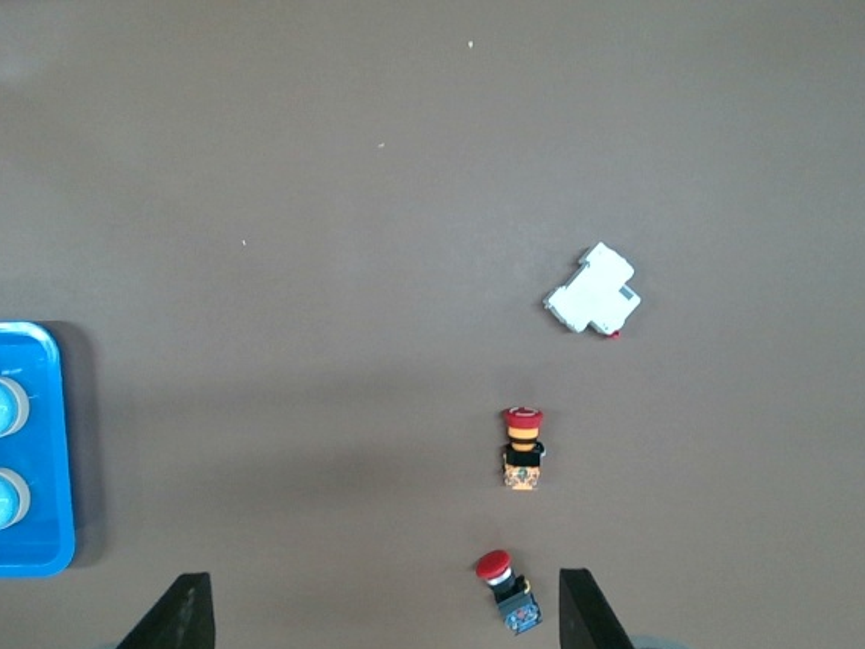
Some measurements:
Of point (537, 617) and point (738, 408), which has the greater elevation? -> point (537, 617)
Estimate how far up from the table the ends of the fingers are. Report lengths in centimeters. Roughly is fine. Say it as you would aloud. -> forty-four centimetres
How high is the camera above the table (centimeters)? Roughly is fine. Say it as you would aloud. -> fifty-nine centimetres
